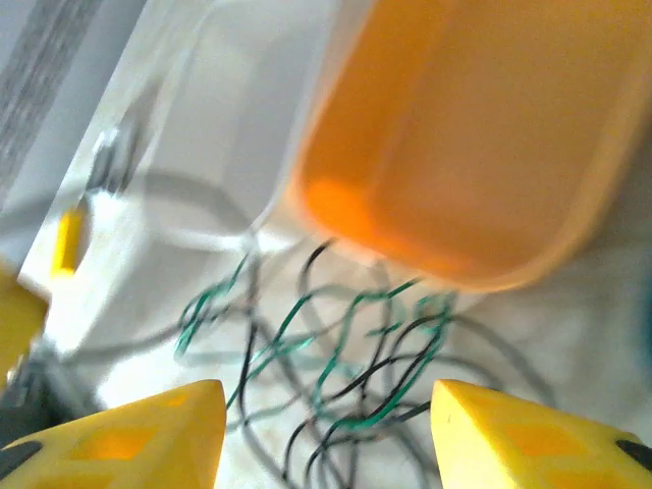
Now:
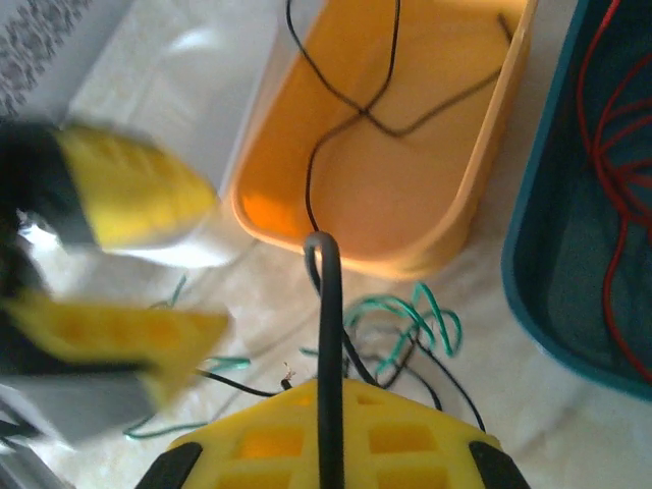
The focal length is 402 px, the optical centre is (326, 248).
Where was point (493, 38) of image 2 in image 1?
out of view
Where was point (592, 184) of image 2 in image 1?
out of view
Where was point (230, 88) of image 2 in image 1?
[290, 40]
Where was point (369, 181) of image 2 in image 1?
[454, 167]
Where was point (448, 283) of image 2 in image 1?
[548, 304]
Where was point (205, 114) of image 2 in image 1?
[262, 72]
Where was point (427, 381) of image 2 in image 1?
hidden
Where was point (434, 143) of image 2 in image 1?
[540, 123]
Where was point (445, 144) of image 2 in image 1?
[556, 125]
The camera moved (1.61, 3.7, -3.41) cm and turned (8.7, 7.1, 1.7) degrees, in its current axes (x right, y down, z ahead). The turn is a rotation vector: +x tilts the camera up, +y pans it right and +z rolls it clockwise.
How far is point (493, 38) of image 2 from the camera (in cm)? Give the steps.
Same point in image 1: out of view, so can't triangulate
Depth ≈ 30.4 cm
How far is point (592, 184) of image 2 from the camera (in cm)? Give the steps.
Same point in image 1: out of view, so can't triangulate
Depth ≈ 23.3 cm
